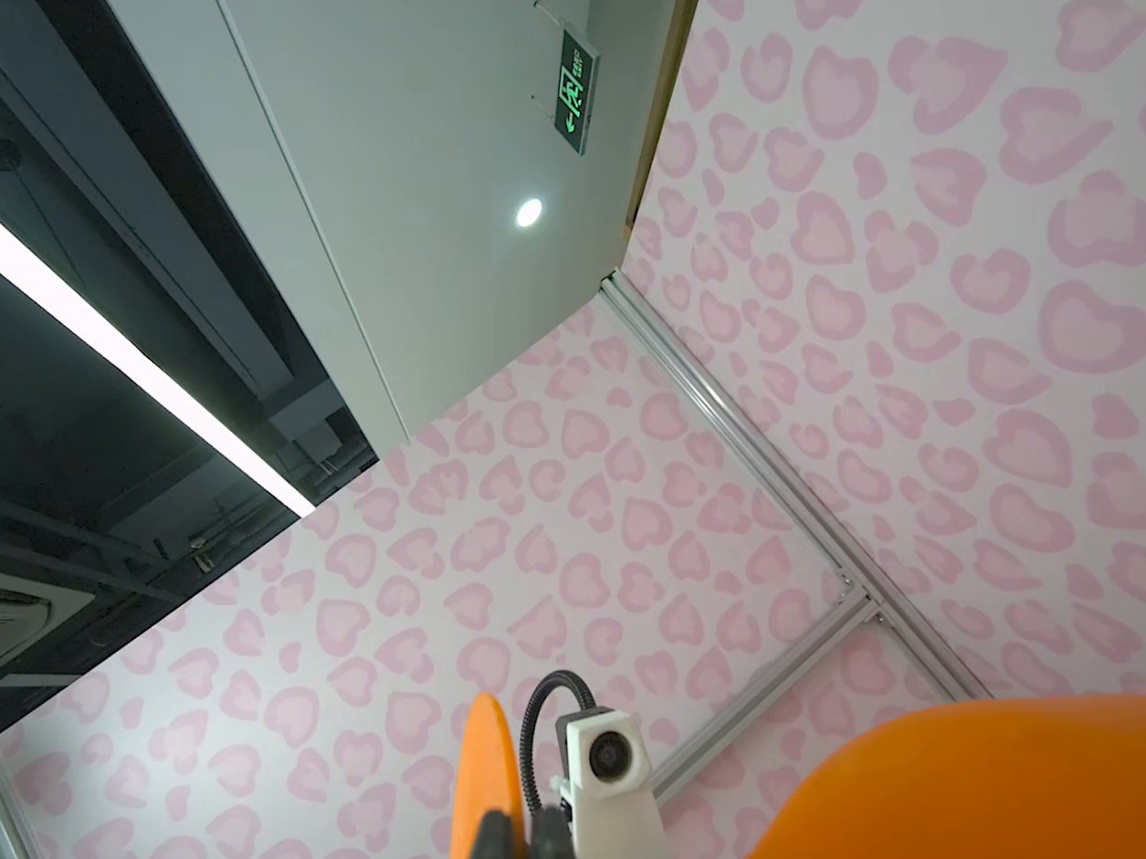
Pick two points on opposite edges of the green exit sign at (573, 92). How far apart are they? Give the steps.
True size ≈ 28.6 cm
Edge pixels: (567, 140), (580, 45)
Size in pixels = √((580 − 567)² + (140 − 45)²) = 96 px
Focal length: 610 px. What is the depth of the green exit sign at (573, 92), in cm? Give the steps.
Depth = focal length × true size ÷ size in pixels = 610 × 28.6 ÷ 96 = 181.7 cm
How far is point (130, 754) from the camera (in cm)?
77.4
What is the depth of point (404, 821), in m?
0.76
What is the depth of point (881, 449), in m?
0.69
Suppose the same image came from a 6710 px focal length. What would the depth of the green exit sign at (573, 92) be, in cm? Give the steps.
Depth = focal length × true size ÷ size in pixels = 6710 × 28.6 ÷ 96 = 1999.0 cm
